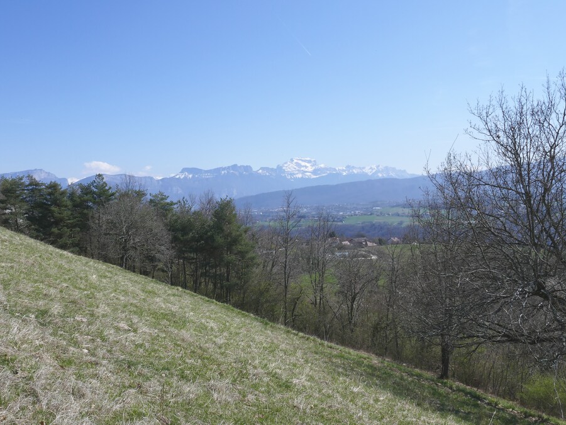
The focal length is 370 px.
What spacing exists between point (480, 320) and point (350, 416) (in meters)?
6.82

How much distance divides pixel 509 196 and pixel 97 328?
13.3 metres

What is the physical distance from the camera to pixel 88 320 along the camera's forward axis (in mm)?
8048

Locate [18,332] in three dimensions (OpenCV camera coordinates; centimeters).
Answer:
(-443, 200, 586)

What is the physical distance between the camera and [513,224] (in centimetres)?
1299

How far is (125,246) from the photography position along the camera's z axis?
39.3 meters

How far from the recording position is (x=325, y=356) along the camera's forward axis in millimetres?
15816

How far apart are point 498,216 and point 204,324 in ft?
34.0

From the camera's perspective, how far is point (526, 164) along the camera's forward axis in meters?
12.7

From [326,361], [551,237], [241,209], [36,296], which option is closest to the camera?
[36,296]

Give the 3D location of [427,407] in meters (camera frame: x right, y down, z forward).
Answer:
(4.27, 5.80, 11.34)

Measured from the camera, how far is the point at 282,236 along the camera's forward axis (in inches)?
1989

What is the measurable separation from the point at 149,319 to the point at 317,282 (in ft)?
119

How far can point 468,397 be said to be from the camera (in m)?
16.6

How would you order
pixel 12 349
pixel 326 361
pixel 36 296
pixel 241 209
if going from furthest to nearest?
1. pixel 241 209
2. pixel 326 361
3. pixel 36 296
4. pixel 12 349

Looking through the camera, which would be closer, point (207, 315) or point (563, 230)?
point (563, 230)

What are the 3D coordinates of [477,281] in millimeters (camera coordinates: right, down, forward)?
(6212, 2230, 12387)

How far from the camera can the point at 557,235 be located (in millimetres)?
12152

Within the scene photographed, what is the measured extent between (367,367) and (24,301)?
1373 cm

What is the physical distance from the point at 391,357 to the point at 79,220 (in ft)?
132

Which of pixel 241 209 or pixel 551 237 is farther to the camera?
pixel 241 209

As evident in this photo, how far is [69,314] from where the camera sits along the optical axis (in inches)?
317

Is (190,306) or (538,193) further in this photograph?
(190,306)
